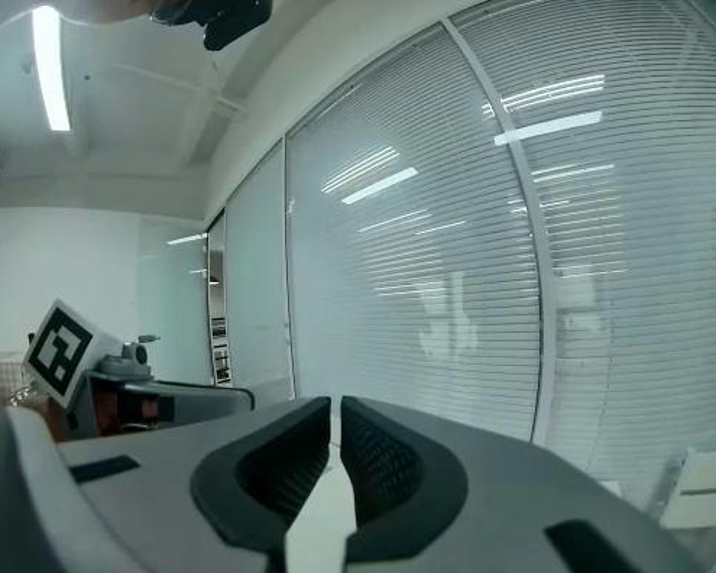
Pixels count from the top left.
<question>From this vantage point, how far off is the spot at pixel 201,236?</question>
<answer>Somewhere near 8.4 ft.</answer>
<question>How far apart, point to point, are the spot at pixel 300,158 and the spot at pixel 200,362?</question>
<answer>It comes to 8.7 ft.</answer>
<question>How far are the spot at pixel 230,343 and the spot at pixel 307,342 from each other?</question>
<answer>Just about 3.8 ft.</answer>
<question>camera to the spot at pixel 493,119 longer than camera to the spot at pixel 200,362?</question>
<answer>Nope.</answer>
